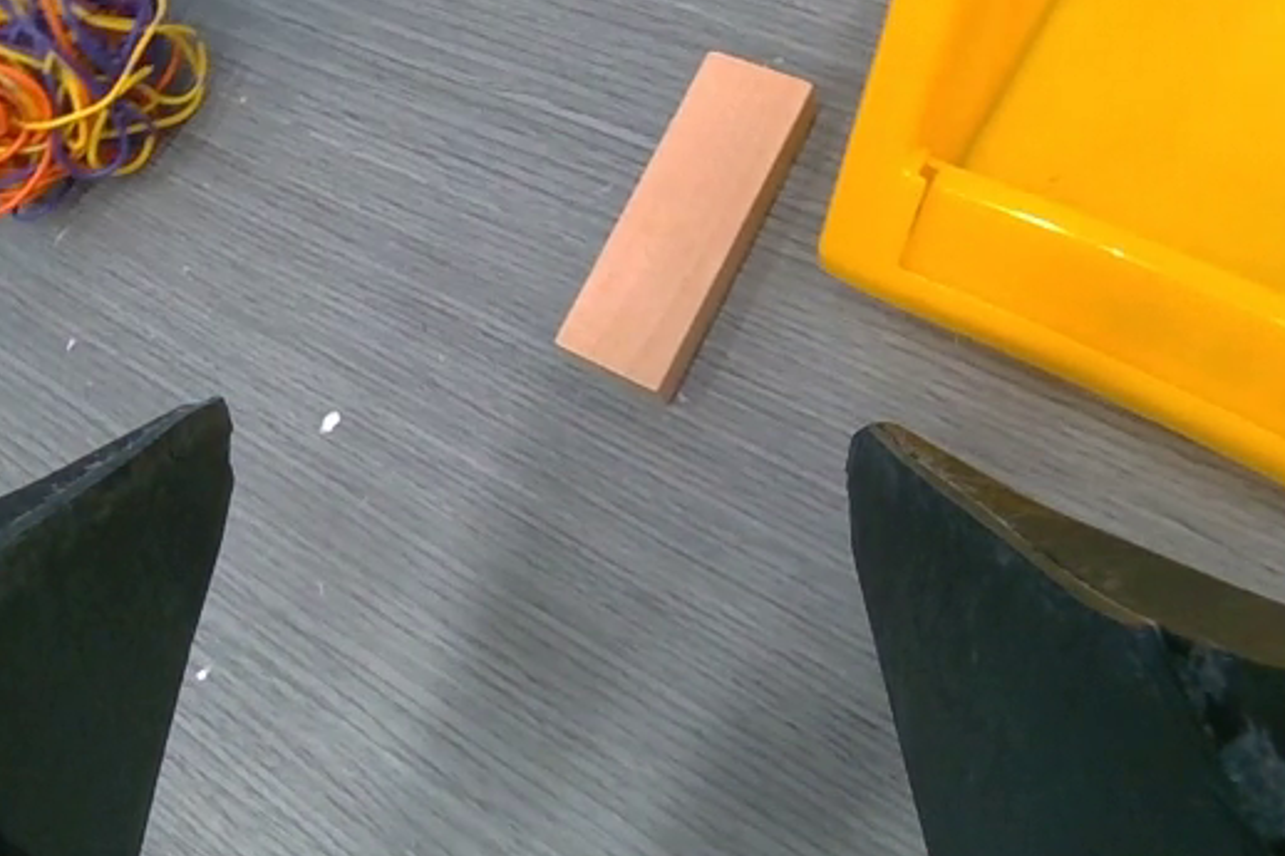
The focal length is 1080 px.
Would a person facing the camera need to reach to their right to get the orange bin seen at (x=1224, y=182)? no
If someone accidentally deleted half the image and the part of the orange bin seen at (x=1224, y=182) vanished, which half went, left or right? right
